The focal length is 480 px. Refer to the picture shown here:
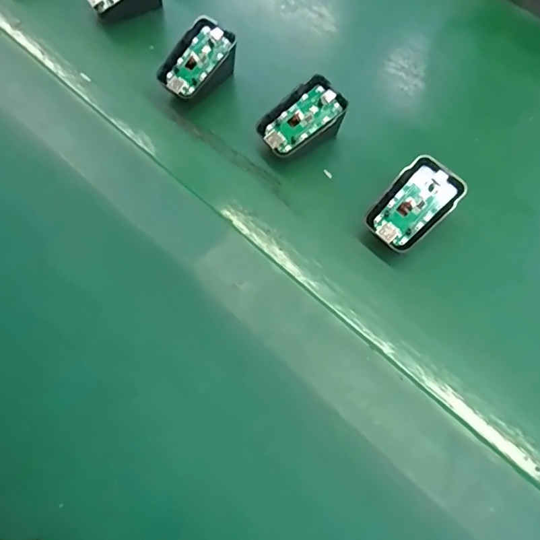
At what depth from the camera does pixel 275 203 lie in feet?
1.280

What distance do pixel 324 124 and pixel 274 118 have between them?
0.137ft

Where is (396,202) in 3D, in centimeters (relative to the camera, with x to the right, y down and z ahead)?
(9.4, -5.0, 35.9)

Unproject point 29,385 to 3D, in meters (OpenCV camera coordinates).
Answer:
(-0.167, 0.080, 0.335)

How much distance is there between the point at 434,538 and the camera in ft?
0.934

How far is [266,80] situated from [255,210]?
135 millimetres

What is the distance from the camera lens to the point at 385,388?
31.6 cm

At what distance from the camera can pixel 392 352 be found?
335 millimetres

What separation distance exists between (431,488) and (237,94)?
347 mm

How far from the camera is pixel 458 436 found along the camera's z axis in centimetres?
30.7

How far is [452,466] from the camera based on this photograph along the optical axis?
0.980 ft

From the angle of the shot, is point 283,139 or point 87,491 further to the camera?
point 283,139

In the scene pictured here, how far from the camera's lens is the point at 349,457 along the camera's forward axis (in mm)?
307

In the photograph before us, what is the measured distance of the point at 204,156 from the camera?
401mm

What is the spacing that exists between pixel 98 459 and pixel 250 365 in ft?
0.380

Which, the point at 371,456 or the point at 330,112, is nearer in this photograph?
the point at 371,456

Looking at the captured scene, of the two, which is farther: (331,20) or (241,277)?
(331,20)

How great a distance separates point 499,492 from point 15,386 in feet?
1.063

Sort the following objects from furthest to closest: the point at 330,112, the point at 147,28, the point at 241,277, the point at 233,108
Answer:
1. the point at 147,28
2. the point at 233,108
3. the point at 330,112
4. the point at 241,277

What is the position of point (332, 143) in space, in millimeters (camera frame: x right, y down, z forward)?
(53, -107, 409)

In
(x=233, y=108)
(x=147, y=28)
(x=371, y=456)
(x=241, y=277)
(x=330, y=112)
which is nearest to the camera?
(x=371, y=456)

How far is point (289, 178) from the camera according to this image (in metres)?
0.401

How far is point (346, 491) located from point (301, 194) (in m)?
0.222
